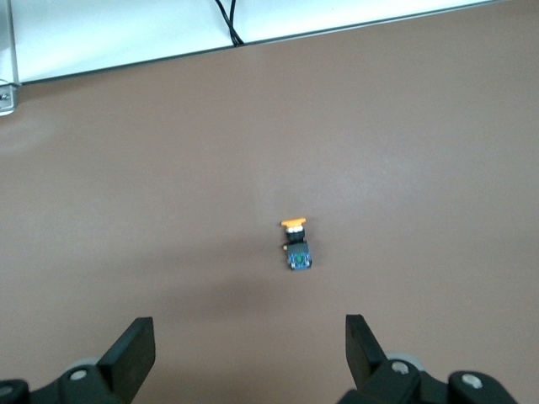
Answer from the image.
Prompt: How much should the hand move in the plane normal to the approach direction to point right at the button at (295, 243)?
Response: right 5.1 cm, down 4.2 cm

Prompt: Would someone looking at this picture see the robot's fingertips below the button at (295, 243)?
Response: yes

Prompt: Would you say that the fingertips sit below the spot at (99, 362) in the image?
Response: no

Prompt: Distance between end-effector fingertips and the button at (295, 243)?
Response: 34.6 cm

